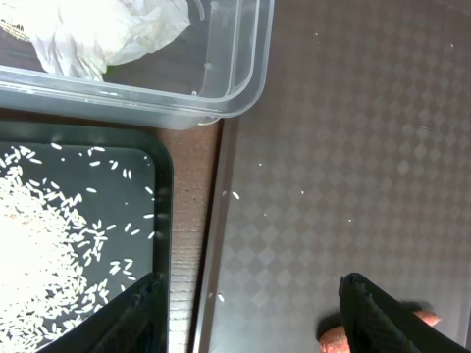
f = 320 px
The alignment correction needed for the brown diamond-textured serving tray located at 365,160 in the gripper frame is 10 centimeters to the right and 4 centimeters down.
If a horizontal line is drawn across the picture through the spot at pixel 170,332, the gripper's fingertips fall above it.
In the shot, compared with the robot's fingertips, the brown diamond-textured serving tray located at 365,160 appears higher.
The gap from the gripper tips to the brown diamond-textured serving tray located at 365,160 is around 22 centimeters.
